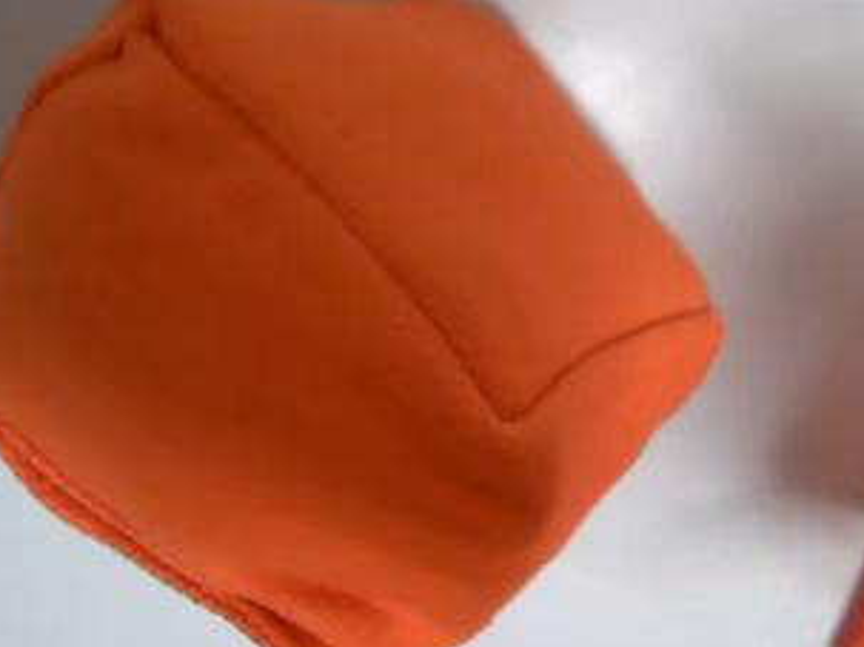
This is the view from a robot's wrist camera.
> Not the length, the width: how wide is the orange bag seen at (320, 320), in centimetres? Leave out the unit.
7.0
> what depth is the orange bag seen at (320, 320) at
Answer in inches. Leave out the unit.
3.4
